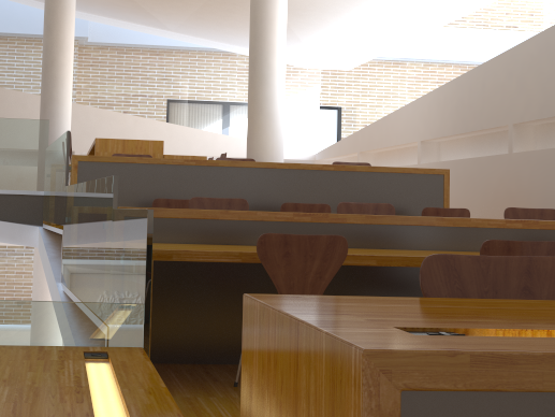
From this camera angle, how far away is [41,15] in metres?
14.5

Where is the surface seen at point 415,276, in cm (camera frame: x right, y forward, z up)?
(72, 516, -35)

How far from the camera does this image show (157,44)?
14.9m

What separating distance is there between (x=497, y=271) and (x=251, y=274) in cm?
274

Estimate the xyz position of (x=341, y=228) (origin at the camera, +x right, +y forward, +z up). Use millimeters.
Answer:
(335, 5121, -101)

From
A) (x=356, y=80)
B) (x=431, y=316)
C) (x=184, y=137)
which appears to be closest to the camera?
(x=431, y=316)

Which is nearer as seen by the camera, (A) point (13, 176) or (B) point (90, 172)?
(B) point (90, 172)

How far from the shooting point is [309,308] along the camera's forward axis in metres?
1.67

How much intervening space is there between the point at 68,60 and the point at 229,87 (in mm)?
3317

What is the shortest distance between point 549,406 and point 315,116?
14.4m

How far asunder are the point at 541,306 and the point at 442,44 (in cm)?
909

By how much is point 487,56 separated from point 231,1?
3.85m

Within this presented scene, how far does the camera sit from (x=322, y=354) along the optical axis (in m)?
1.37

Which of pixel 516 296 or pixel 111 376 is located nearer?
pixel 516 296

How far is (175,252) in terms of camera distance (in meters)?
4.14

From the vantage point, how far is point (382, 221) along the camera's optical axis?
16.9ft

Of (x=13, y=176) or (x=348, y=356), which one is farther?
(x=13, y=176)

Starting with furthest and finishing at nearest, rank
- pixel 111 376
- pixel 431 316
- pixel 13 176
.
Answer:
pixel 13 176
pixel 111 376
pixel 431 316

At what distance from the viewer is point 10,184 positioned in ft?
32.5

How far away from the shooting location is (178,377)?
4.47m

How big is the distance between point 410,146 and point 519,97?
10.5ft

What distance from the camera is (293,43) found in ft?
46.6

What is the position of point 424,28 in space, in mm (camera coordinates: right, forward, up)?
(1704, 11210, 2097)
